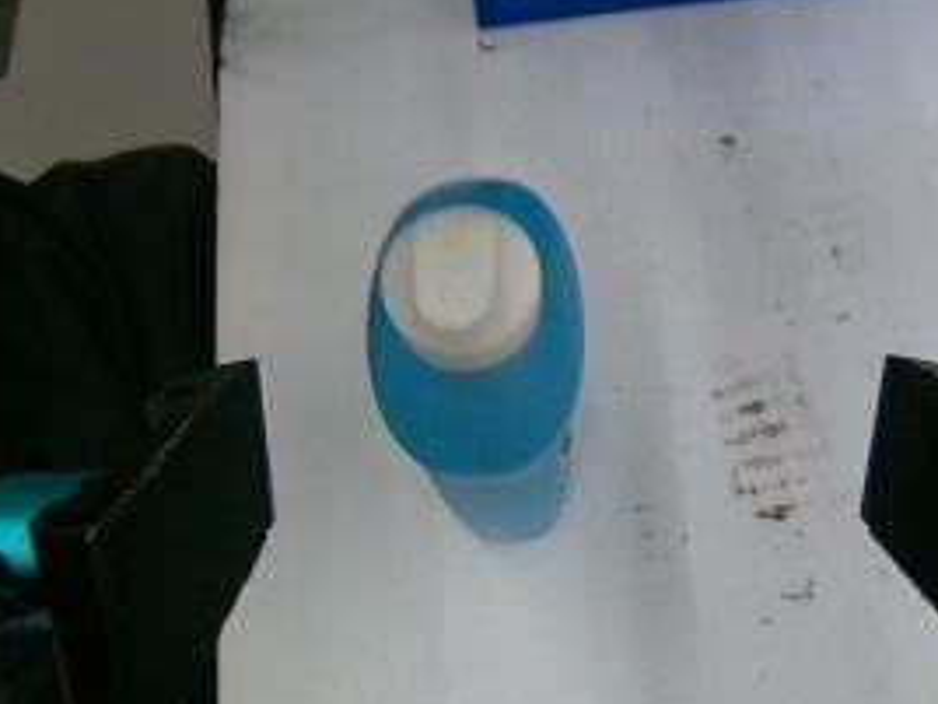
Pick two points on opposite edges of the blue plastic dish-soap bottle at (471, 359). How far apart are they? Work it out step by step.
Real span ≈ 4.9 cm
Endpoints: (369, 359), (582, 359)
Span in the image = 582 - 369 = 213 px
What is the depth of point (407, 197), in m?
0.377
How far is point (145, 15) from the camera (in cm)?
128.5
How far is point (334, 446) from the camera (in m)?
0.339
